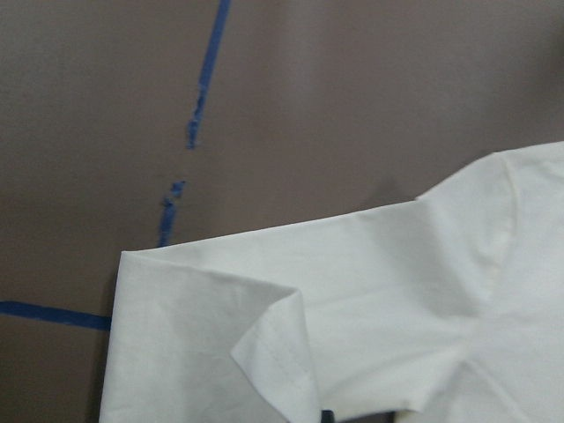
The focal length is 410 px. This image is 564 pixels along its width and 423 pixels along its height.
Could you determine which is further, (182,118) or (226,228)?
(182,118)

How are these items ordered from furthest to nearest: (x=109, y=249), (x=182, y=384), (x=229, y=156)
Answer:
(x=229, y=156) → (x=109, y=249) → (x=182, y=384)

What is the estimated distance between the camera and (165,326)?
0.29 m

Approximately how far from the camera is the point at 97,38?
1.175ft

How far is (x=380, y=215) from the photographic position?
0.33 metres

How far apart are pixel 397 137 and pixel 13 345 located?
333 millimetres

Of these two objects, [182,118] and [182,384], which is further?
[182,118]

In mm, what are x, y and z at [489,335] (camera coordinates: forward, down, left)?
(304, 90, -154)

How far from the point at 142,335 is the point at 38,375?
0.248 ft

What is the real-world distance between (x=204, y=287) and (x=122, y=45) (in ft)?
0.74

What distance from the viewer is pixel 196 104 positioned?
0.35 m

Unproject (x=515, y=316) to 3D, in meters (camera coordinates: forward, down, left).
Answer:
(0.309, 0.078, -0.177)

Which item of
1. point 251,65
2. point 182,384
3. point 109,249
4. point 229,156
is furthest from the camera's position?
point 251,65

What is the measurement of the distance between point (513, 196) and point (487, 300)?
0.09 meters

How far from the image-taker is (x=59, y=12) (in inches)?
14.31

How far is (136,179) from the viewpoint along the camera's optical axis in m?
0.33

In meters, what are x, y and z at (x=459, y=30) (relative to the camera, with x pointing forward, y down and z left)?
(0.378, -0.170, -0.164)

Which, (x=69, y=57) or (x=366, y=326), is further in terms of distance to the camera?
(x=69, y=57)

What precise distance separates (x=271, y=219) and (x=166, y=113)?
0.415 ft

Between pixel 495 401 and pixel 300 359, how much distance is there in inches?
7.07

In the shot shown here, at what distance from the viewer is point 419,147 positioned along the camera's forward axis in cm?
34.4

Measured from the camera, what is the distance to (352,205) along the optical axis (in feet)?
1.08

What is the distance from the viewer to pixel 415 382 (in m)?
0.29
